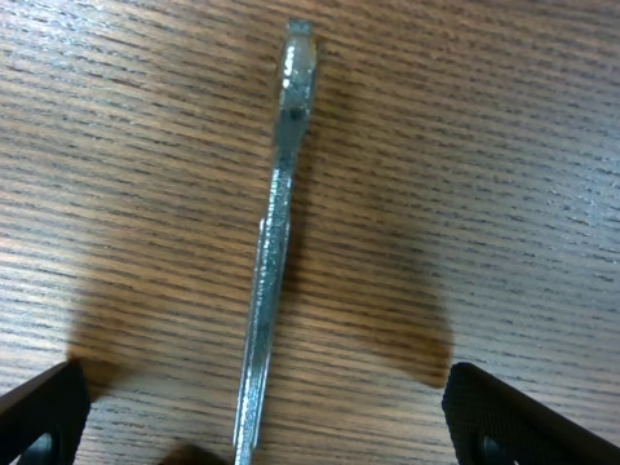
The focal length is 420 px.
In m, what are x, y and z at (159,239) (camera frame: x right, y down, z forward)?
(-0.031, 0.001, 0.085)

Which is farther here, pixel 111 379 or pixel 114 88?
pixel 111 379

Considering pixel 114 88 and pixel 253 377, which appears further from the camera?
pixel 253 377

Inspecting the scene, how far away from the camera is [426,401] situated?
108 millimetres

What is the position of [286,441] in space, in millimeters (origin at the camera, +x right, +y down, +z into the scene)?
(-6, 54, 107)

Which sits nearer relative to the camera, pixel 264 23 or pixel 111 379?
pixel 264 23

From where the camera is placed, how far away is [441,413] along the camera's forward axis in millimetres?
110

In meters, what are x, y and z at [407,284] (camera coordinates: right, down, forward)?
(0.021, 0.012, 0.095)

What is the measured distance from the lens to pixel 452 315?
0.327 ft

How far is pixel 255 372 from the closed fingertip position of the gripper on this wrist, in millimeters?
3

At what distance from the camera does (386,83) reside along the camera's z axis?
80 millimetres

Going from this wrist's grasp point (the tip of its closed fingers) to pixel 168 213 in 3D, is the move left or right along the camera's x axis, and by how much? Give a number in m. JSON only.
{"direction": "left", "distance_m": 0.018}

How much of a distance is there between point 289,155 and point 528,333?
7.2 cm

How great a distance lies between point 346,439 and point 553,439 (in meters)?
0.057

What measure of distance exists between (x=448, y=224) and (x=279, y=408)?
60 millimetres

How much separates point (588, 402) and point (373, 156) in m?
0.088

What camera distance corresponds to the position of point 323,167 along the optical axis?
84 mm

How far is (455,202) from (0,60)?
91 mm

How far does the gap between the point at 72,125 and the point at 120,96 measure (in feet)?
0.036

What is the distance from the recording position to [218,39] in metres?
0.073

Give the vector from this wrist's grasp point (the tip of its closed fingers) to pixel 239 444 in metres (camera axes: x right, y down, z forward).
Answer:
(-0.007, 0.019, 0.008)

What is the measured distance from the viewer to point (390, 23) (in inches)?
3.00

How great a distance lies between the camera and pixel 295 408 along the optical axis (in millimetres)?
104

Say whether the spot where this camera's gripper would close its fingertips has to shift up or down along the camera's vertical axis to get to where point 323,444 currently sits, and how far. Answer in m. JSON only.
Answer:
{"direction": "down", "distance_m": 0.021}

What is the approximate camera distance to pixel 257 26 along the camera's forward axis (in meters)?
0.073
